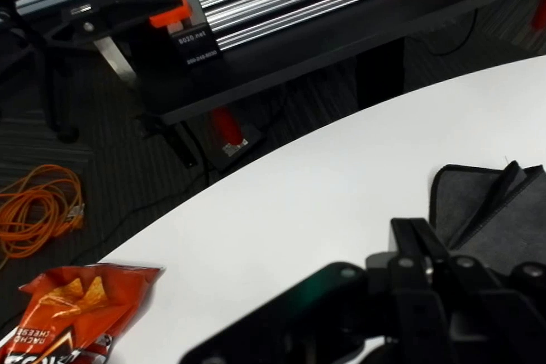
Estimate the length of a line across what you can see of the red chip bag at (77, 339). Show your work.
Physical size ≈ 8.3 cm
Opposite edges: (25, 311), (108, 356)
Size in pixels = √((108 − 25)² + (356 − 311)²) = 94 px
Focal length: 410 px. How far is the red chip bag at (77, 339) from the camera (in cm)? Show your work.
Distance = focal length × physical size ÷ size in pixels = 410 × 8.3 ÷ 94 = 36.2 cm
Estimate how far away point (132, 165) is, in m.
1.41
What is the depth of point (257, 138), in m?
1.33
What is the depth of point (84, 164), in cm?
142.2
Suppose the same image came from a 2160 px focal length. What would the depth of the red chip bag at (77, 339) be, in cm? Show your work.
Distance = focal length × physical size ÷ size in pixels = 2160 × 8.3 ÷ 94 = 190.7 cm
